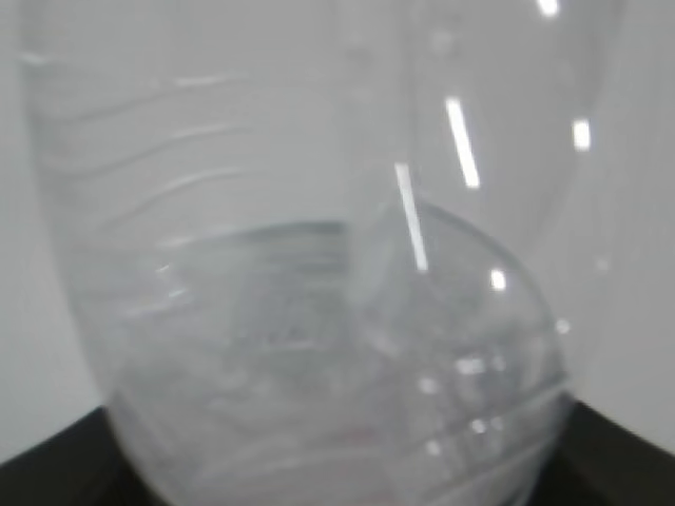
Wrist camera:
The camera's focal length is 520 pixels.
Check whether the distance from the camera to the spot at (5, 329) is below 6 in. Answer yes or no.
no

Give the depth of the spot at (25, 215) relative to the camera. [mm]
319 mm or so.

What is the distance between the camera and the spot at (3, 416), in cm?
Somewhere near 29.7 cm.

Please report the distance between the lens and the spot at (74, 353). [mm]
Around 357 mm.

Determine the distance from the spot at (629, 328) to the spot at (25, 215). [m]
They're about 0.372 m apart.

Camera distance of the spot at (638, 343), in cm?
About 31.3 cm.

